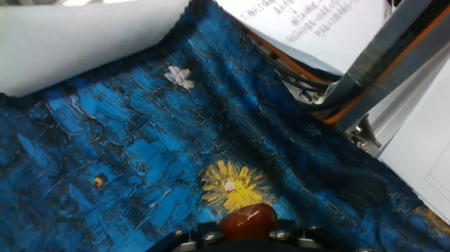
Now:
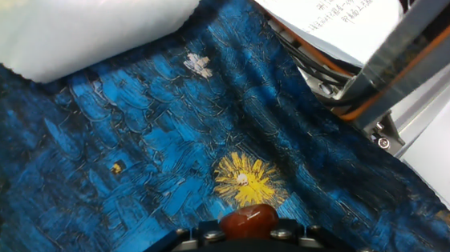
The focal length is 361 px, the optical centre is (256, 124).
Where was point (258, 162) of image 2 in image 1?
[245, 169]
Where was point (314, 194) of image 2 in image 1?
[300, 197]
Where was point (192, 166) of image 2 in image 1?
[179, 175]
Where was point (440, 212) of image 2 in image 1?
[418, 208]
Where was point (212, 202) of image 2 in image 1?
[201, 210]
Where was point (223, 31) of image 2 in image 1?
[203, 44]
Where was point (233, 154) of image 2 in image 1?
[219, 163]
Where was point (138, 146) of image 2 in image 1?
[120, 158]
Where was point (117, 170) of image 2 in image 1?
[99, 183]
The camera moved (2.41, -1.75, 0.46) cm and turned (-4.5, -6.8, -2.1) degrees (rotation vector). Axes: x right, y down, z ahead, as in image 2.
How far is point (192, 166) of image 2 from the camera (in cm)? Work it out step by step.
In image 1: (179, 175)
Lens distortion: small
Without the rotation = (179, 175) rotated by (4.5, 6.8, 2.1) degrees = (222, 144)
Parallax in x = 222 - 192 = 30 px
Pixels from centre = 222 - 256 = -34 px
Depth = (focal length × move right - pixels from centre × move ahead) / parallax = (361 × 2.41 - (-34) × 0.46) / 30 = (870.01 - (-15.64)) / 30 = 885.65 / 30 = 29.5 cm
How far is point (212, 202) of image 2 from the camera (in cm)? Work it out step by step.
In image 1: (201, 210)
Lens distortion: small
Without the rotation = (201, 210) rotated by (4.5, 6.8, 2.1) degrees = (242, 178)
Parallax in x = 242 - 212 = 30 px
Pixels from centre = 242 - 256 = -14 px
Depth = (focal length × move right - pixels from centre × move ahead) / parallax = (361 × 2.41 - (-14) × 0.46) / 30 = (870.01 - (-6.44)) / 30 = 876.45 / 30 = 29.2 cm
